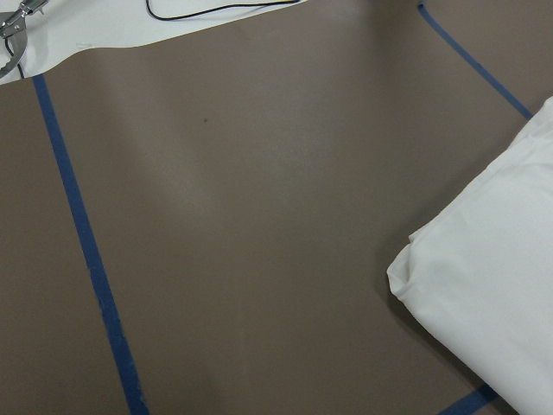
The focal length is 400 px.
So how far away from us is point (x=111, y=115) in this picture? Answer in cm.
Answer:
About 35.2 centimeters
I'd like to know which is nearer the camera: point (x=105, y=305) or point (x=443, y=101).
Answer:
Point (x=105, y=305)
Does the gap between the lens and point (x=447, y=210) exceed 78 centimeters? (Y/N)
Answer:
N
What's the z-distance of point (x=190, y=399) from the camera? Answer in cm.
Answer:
About 24.4 centimeters
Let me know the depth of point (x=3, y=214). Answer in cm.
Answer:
About 29.9 centimeters
